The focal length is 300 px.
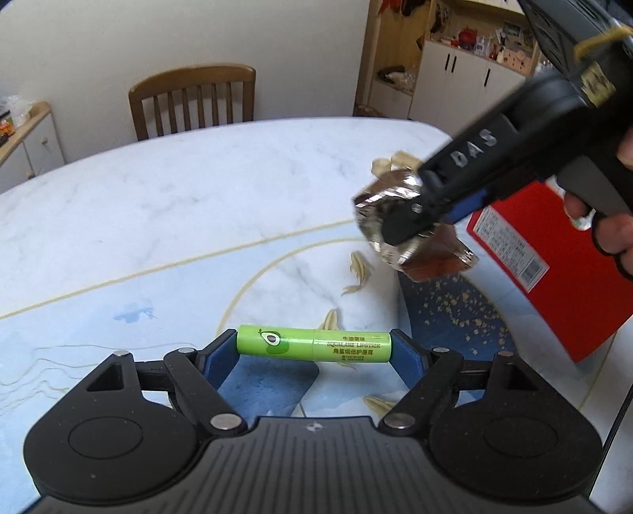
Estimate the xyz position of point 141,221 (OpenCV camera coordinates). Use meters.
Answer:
(-0.182, -0.044, 0.273)

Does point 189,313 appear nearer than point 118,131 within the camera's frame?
Yes

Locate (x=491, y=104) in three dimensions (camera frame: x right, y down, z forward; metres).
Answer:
(1.266, -1.129, 1.594)

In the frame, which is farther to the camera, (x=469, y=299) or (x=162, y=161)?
(x=162, y=161)

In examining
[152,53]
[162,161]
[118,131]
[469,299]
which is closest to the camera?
[469,299]

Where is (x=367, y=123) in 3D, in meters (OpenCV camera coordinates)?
(0.105, -0.269, 0.519)

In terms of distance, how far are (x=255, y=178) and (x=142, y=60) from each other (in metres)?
0.869

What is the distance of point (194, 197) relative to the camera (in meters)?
0.306

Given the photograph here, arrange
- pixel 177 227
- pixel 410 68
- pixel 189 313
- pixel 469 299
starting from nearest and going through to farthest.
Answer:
pixel 189 313 < pixel 469 299 < pixel 177 227 < pixel 410 68

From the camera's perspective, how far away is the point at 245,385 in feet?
0.576

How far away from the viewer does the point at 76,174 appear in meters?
0.333

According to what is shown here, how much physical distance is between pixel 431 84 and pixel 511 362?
103.16 inches

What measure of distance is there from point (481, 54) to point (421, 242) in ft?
8.661

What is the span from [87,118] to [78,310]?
3.265 feet

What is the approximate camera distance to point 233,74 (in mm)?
844

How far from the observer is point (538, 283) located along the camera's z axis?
0.762 feet

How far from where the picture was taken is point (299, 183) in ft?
1.126

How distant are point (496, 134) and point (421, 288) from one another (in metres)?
0.176

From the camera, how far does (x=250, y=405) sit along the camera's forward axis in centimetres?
16.6

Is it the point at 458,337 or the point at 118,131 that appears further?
the point at 118,131

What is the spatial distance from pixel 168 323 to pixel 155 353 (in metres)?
0.026

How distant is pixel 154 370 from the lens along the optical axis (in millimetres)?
88

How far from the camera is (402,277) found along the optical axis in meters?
0.253
